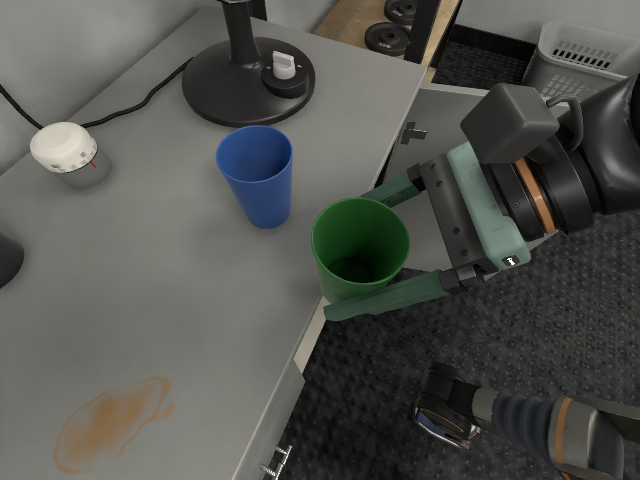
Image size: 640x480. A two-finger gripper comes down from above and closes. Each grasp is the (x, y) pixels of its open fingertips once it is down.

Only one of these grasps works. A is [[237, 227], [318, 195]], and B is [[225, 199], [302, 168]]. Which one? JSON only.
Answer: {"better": "B", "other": "slips"}

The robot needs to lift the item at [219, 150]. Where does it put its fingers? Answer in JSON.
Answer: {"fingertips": [[216, 182], [300, 164]]}

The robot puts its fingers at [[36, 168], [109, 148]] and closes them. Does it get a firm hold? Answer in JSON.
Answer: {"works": true}

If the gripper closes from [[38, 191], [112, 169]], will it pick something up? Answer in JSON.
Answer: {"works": false, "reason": "slips"}

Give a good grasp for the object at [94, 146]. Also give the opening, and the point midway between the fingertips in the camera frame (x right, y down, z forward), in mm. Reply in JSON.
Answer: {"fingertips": [[40, 176], [104, 138]], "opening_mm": 84, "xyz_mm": [-304, -103, 376]}

